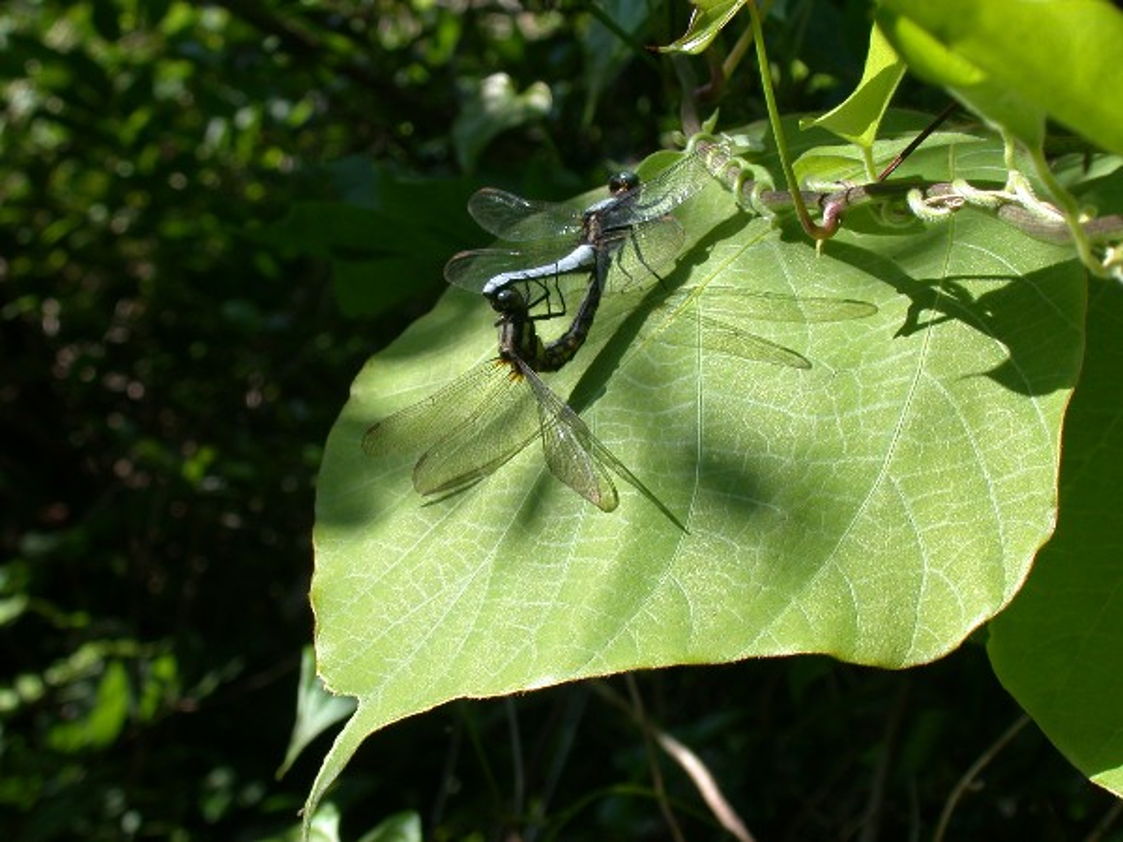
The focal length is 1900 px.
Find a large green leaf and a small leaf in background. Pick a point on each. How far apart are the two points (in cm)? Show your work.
Large green leaf: at (736, 457), depth: about 37.8 cm
Small leaf in background: at (865, 96), depth: about 35.8 cm
Gap across the image: about 7.2 cm
Depth gap = 37.8 - 35.8 = 2.0 cm
Total distance = sqrt(gap across the image^2 + depth gap^2) = sqrt(7.2^2 + 2.0^2) = 7.5 cm
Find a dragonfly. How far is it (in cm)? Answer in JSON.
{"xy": [510, 414], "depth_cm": 41.5}
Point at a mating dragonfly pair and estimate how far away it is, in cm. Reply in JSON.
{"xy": [543, 294], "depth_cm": 43.1}
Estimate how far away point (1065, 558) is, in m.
0.376
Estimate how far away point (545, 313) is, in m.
0.430
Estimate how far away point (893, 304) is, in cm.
38.3
